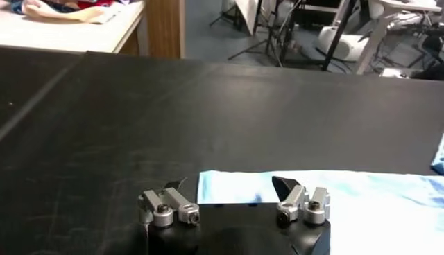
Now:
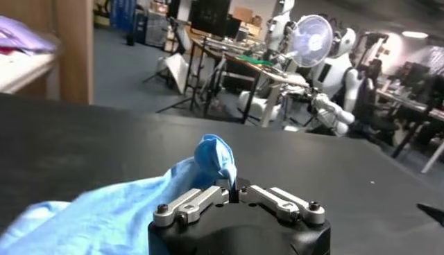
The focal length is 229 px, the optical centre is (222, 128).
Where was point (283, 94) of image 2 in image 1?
[388, 26]
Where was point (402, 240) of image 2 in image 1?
out of view
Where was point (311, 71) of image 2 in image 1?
out of view
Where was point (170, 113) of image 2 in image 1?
[243, 58]
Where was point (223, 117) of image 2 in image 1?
[301, 60]
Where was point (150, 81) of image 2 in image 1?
[217, 23]
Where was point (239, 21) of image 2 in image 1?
out of view
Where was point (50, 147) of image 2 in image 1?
[197, 126]
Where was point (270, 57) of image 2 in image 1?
out of view
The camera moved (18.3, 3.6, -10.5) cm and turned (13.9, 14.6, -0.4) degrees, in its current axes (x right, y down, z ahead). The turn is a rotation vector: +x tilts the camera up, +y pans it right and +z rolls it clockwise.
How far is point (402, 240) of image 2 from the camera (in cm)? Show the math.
Same point in image 1: out of view, so can't triangulate
Depth by eye ≈ 41.1 cm
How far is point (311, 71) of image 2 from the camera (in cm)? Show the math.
Same point in image 1: out of view, so can't triangulate
Depth by eye ≈ 207.5 cm
